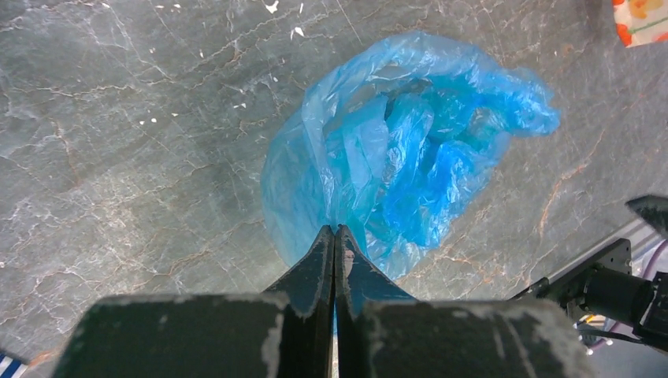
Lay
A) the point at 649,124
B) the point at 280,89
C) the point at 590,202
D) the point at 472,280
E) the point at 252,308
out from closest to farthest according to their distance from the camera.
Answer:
the point at 252,308, the point at 280,89, the point at 472,280, the point at 590,202, the point at 649,124

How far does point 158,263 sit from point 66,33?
0.506 ft

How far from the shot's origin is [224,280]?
25.9 centimetres

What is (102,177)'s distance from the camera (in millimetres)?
218

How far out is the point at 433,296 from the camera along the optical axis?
353mm

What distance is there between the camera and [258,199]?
0.862 ft

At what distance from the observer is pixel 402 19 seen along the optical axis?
298mm

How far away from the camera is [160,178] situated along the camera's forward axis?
9.14 inches

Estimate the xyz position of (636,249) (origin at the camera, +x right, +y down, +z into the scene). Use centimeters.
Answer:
(46.0, 9.2, 52.3)

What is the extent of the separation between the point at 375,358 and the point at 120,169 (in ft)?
0.80

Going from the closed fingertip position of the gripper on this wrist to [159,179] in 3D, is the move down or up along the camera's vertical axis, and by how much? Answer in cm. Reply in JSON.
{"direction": "up", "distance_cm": 2.6}

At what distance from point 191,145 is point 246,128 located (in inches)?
1.61

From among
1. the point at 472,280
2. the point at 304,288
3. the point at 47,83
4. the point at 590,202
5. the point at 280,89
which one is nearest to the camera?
the point at 304,288

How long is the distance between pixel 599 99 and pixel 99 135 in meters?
0.54

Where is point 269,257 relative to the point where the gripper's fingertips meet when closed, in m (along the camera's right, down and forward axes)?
(-0.054, 0.035, 0.123)

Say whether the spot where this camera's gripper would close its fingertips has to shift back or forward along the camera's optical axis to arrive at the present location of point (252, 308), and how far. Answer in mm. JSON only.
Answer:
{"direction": "back", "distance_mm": 117}

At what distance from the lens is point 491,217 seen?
1.232ft

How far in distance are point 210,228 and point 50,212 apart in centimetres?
9.5

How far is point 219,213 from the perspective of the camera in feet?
0.82

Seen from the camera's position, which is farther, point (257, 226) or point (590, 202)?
point (590, 202)

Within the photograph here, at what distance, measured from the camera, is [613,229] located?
0.49 m

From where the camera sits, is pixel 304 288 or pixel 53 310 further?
pixel 53 310

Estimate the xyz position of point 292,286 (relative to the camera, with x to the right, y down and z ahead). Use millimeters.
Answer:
(-11, 23, 83)

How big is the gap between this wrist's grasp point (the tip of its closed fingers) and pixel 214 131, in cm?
14.2

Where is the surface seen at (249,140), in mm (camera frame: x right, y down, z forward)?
(-67, -37, 255)

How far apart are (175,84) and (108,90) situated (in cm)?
3.9

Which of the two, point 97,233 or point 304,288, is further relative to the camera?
point 97,233
